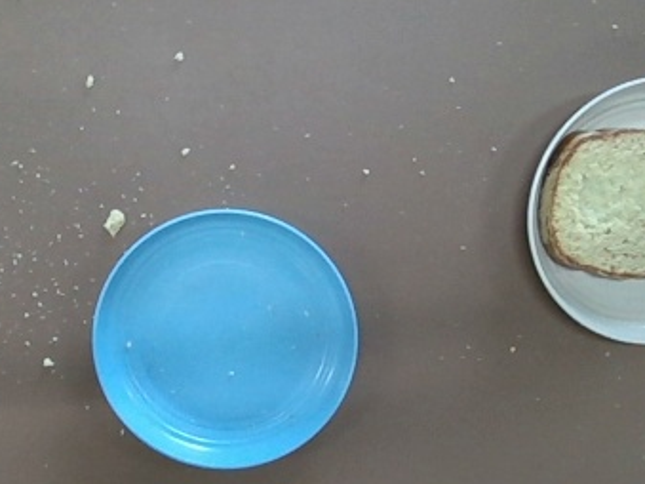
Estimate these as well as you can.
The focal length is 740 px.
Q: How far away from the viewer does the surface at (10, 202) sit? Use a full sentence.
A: In camera coordinates, the surface at (10, 202) has a depth of 0.535 meters.
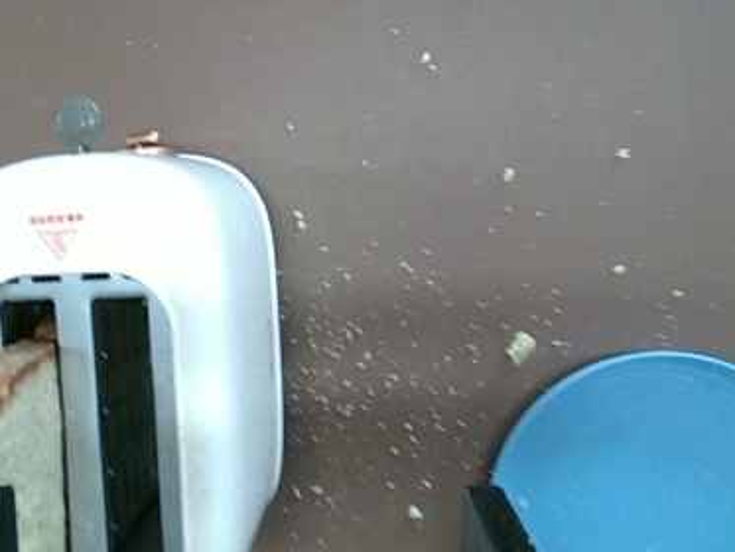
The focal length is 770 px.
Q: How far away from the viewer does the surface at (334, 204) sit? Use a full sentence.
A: In camera coordinates, the surface at (334, 204) has a depth of 0.473 meters.
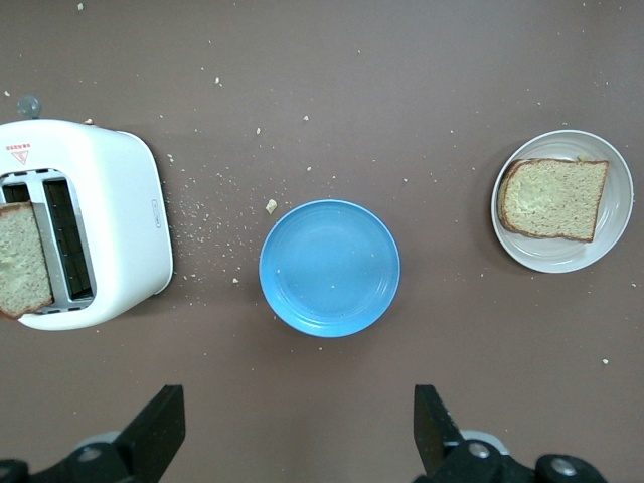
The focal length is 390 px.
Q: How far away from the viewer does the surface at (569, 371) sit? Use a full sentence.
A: In camera coordinates, the surface at (569, 371) has a depth of 0.601 meters.
